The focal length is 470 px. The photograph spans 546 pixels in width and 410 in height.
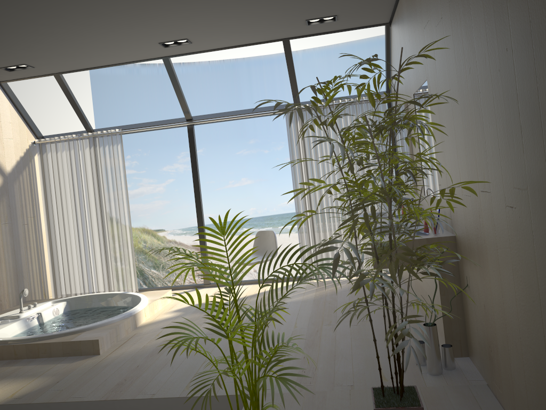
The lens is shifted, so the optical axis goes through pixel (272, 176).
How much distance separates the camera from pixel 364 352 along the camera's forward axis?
3.27 m

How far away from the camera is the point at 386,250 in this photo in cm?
211

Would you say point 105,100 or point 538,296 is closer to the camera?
point 538,296

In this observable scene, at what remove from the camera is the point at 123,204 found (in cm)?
594

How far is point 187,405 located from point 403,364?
1.51 meters

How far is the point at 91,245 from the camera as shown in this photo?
6046mm

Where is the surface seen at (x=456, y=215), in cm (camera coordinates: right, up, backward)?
(113, -24, -291)

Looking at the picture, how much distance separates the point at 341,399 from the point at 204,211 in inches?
537

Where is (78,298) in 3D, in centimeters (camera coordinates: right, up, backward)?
(-224, -140, -545)

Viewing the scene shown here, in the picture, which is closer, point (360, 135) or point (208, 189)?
point (360, 135)

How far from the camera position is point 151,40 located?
4689mm

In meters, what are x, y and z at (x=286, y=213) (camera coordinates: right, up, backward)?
(0.46, -1.27, -16.13)

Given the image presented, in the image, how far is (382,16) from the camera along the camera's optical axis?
15.5 ft

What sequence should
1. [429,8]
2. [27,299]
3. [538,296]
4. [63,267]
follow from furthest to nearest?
[63,267], [27,299], [429,8], [538,296]

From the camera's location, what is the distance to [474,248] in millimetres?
2570

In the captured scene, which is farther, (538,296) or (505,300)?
(505,300)

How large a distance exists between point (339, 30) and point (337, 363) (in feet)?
11.1

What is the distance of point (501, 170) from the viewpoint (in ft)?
6.58

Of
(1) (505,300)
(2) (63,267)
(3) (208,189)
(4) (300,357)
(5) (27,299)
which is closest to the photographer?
(1) (505,300)

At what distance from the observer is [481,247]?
2.44 metres

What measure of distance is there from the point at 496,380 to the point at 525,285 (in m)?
0.85

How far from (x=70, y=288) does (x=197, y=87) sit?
1096 cm

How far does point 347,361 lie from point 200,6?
2979mm
